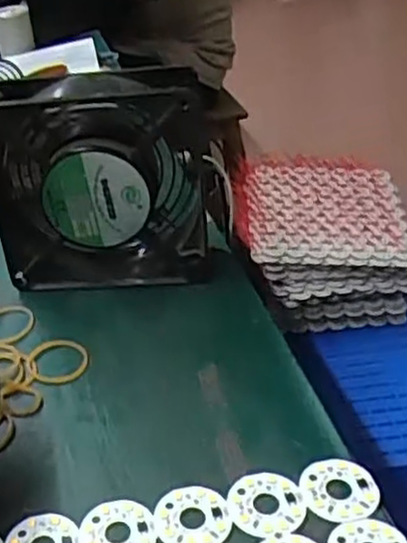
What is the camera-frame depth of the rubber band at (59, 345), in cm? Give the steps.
Edge pixels: (25, 361), (90, 361)
Physical size parallel to the image plane ~ 3.4 cm
Apparent size = 90 - 25 = 65 px
Focal length ~ 710 px
Depth = focal length * physical size / apparent size = 710 * 3.4 / 65 = 37.1 cm
